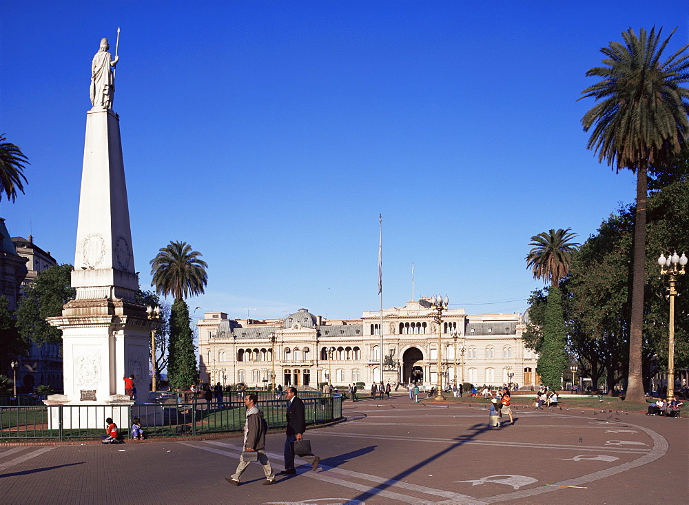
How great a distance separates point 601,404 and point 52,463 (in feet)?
97.9

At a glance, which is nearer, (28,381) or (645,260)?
(645,260)

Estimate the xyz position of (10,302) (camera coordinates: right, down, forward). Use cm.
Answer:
(-2911, 439, 5784)

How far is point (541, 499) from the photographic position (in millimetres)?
10422

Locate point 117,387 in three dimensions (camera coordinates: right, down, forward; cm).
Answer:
(-713, 424, 2084)

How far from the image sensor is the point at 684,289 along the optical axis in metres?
37.9

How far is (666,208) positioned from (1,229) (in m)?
56.0

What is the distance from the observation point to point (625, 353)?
48.4 metres

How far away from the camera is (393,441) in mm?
19094

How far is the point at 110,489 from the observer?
11.7 meters

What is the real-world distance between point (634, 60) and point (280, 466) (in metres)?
32.1

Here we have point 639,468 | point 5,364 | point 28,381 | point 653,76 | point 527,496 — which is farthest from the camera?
point 28,381

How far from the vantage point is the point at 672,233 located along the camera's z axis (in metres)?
38.9

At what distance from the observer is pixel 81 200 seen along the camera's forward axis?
21.9 m

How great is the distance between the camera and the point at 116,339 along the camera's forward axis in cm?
2103

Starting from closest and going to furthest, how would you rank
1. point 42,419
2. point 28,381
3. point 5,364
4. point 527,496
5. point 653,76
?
point 527,496
point 42,419
point 653,76
point 5,364
point 28,381

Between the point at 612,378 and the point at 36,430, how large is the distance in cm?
5306

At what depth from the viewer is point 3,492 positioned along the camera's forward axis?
37.7 ft

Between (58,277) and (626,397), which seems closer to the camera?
(626,397)

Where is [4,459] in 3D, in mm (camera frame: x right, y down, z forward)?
(-7974, 4848, 15555)

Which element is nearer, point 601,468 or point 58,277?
point 601,468

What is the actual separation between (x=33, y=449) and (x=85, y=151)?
9.78m

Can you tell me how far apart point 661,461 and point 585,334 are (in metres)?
45.5
